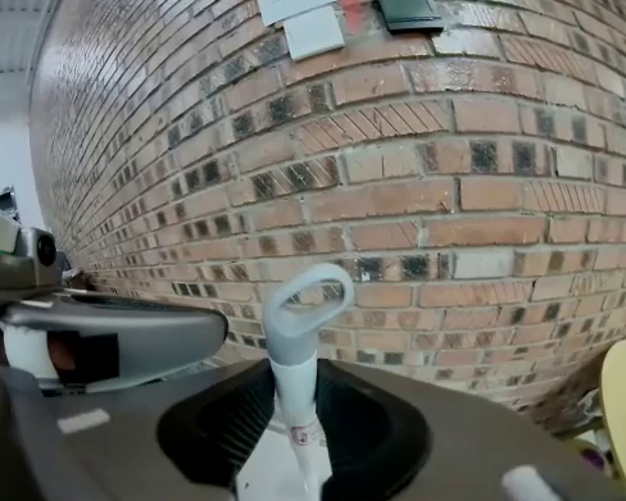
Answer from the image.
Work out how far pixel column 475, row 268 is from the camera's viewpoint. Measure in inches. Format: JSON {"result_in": 11.5}
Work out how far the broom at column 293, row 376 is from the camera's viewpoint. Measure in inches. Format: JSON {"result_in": 3.2}
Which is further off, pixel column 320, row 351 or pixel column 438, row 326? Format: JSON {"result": "pixel column 320, row 351"}
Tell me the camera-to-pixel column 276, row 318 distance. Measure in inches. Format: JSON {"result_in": 3.0}
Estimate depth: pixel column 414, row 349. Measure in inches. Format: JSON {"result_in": 15.1}
